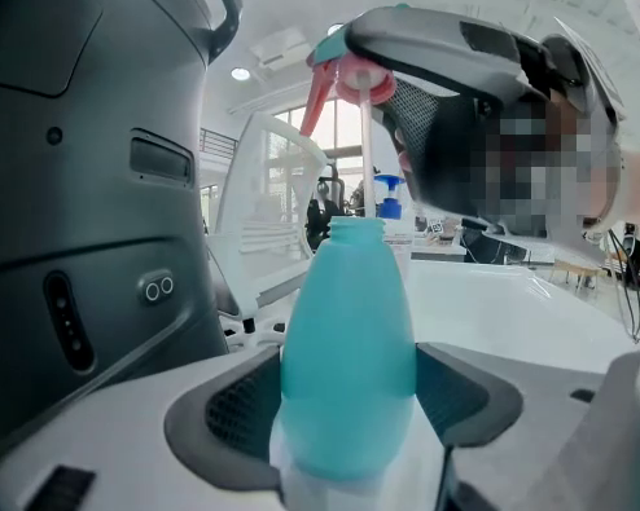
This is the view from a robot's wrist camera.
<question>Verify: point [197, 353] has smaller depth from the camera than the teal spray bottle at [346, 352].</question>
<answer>no</answer>
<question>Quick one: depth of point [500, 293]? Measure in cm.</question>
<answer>37.4</answer>
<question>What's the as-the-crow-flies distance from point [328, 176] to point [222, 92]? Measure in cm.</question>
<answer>546.7</answer>
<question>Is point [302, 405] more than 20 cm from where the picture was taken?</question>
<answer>no</answer>
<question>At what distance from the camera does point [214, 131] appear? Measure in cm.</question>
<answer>483.0</answer>
